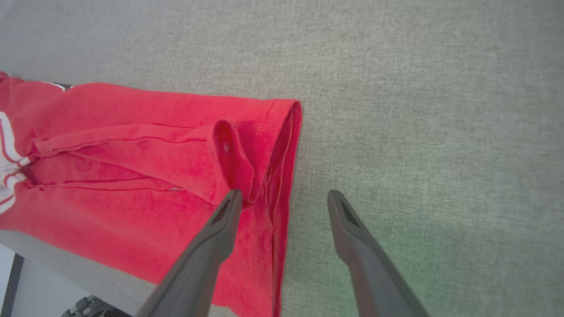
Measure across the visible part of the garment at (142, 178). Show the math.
True span: about 13.9 cm
Endpoints: (133, 275), (151, 91)
Apparent span = sqrt((151 - 133)^2 + (275 - 91)^2) = 185 px
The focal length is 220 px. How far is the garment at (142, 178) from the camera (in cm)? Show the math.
Distance from the camera = focal length * true span / apparent span = 220 * 13.9 / 185 = 16.5 cm
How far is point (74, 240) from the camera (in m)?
0.18
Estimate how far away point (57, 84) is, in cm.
20.3
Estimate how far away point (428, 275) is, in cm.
10.6
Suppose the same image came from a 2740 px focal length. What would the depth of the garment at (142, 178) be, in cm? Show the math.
Distance from the camera = focal length * true span / apparent span = 2740 * 13.9 / 185 = 205.9 cm
